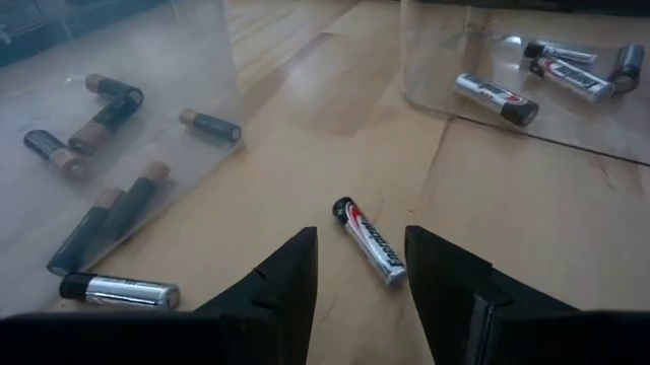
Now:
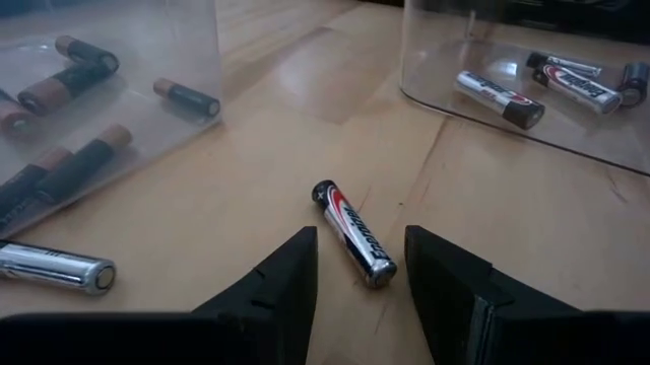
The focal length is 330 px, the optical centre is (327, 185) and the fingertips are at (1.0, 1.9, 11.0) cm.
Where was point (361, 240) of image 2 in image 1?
[378, 250]
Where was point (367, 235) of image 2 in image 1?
[383, 245]
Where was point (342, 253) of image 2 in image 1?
[362, 262]
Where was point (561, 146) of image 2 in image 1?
[557, 141]
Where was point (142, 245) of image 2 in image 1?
[196, 268]
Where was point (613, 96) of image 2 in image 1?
[606, 86]
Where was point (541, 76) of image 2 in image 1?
[538, 68]
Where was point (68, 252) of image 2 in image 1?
[142, 281]
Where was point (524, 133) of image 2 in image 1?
[522, 130]
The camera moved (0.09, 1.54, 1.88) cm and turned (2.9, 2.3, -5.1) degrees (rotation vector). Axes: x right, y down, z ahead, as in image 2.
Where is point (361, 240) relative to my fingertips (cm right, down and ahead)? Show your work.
Match in image 1: (378, 250)
Lens distortion: small
Corrected for the turn = (378, 250) rotated by (-2.9, -2.3, 5.1) degrees = (358, 271)
Parallax in y = 271 - 240 = 31 px
Pixels from centre = 271 - 185 = 86 px
Depth = (focal length * move down - pixels from centre * move ahead) / parallax = (330 * 1.54 - 86 * 1.88) / 31 = (508.2 - 161.68) / 31 = 346.52 / 31 = 11.2 cm
Right of the camera = (x - centre x) * depth / focal length = (361 - 327) * 11.2 / 330 = 1.2 cm
Down from the camera = (y - centre y) * depth / focal length = (240 - 185) * 11.2 / 330 = 1.9 cm
From the fingertips = (right, down, depth) - fingertips = (1.2, 1.9, 11.2) - (1.0, 1.9, 11.0) = (0.2, 0.0, 0.2) cm
Would closing now pinch that exact spot? yes
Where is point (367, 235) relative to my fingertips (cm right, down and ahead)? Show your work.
Match in image 1: (383, 245)
Lens distortion: small
Corrected for the turn = (383, 245) rotated by (-2.9, -2.3, 5.1) degrees = (364, 266)
Parallax in y = 266 - 235 = 31 px
Pixels from centre = 266 - 185 = 81 px
Depth = (focal length * move down - pixels from centre * move ahead) / parallax = (330 * 1.54 - 81 * 1.88) / 31 = (508.2 - 152.28) / 31 = 355.92 / 31 = 11.5 cm
Right of the camera = (x - centre x) * depth / focal length = (367 - 327) * 11.5 / 330 = 1.4 cm
Down from the camera = (y - centre y) * depth / focal length = (235 - 185) * 11.5 / 330 = 1.7 cm
From the fingertips = (right, down, depth) - fingertips = (1.4, 1.7, 11.5) - (1.0, 1.9, 11.0) = (0.4, -0.2, 0.5) cm
Would closing now pinch that exact spot? maybe
